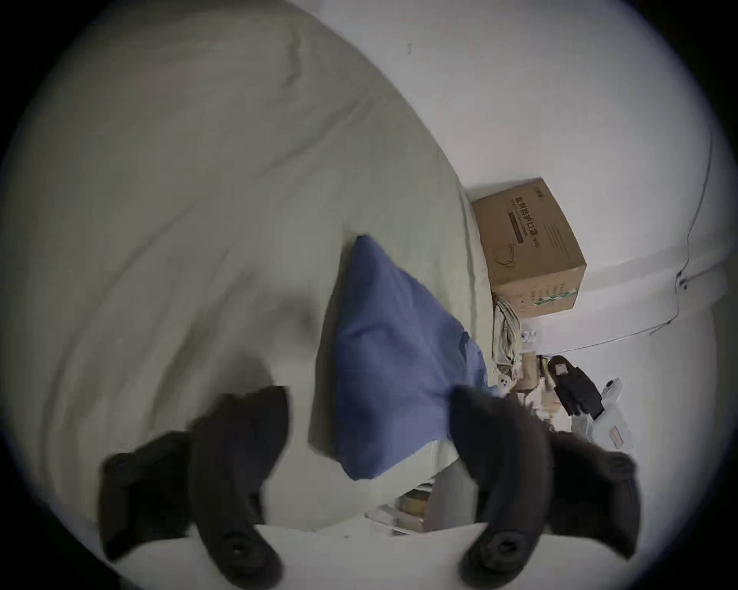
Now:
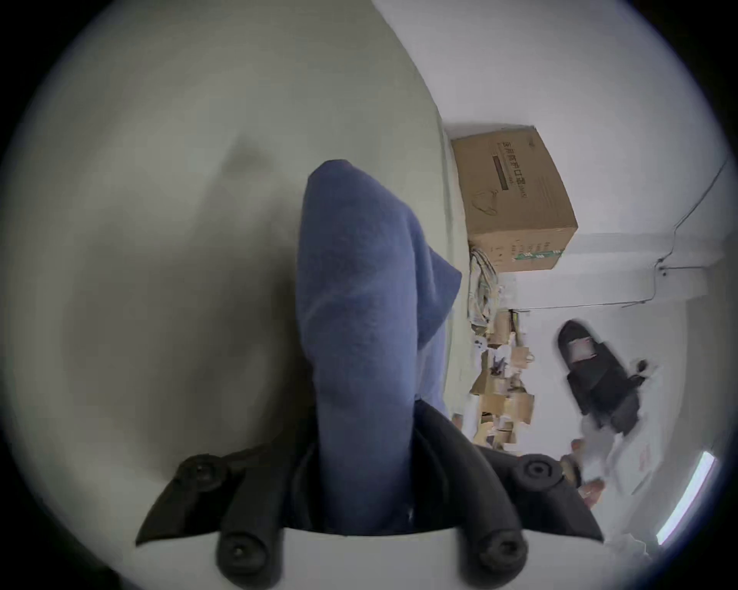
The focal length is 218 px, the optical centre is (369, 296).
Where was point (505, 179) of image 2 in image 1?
[520, 232]
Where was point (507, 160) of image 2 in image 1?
[520, 214]
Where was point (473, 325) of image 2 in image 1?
[498, 365]
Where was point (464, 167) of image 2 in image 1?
[484, 226]
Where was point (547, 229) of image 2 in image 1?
[559, 272]
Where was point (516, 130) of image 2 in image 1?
[525, 184]
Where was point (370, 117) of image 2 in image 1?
[418, 214]
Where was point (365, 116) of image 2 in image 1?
[416, 214]
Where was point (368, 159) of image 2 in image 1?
[420, 245]
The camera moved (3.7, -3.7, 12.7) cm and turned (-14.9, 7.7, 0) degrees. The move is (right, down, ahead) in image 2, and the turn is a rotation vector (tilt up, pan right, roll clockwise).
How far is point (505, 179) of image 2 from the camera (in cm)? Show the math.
Same point in image 1: (520, 232)
Lens distortion: too large to triangulate
Estimated depth: about 75.3 cm
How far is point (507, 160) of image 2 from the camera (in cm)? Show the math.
Same point in image 1: (520, 214)
Lens distortion: too large to triangulate
Estimated depth: about 75.3 cm
